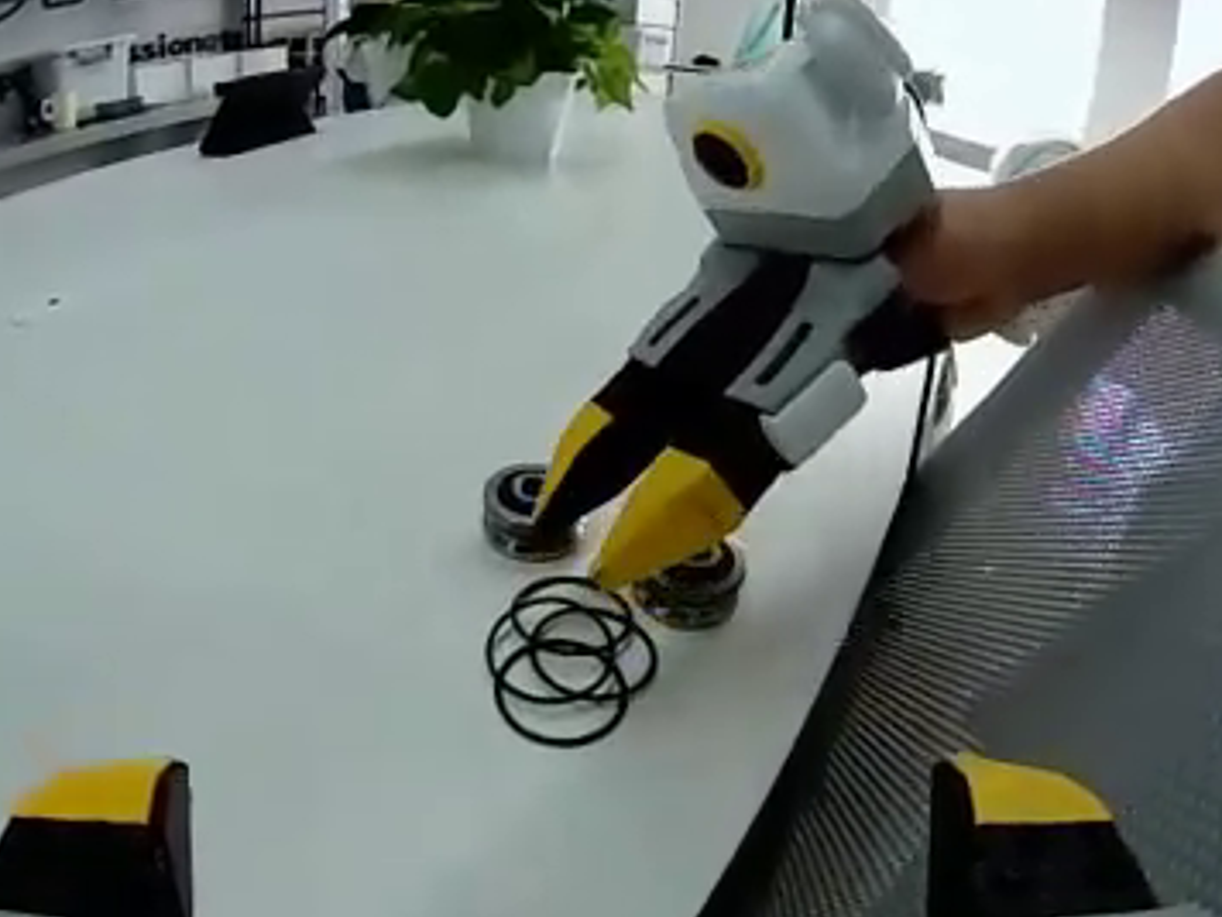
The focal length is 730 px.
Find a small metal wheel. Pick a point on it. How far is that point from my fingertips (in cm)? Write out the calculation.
Where the fingertips would meet: at (610, 784), depth ≈ 11.6 cm
Small metal wheel: at (513, 489), depth ≈ 29.0 cm
Forward = object depth − fingertip depth = 29.0 − 11.6 = 17.4 cm
Right of the fingertips ≈ -3.4 cm
Down from the fingertips ≈ -4.0 cm
Total distance = √(forward² + right² + down²) = √(17.4² + (-3.4)² + (-4.0)²) = 18.2 cm
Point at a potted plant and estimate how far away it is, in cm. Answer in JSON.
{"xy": [506, 36], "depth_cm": 81.8}
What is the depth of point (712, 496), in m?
0.216
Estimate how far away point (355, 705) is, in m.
0.216
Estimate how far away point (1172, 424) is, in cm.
19.8
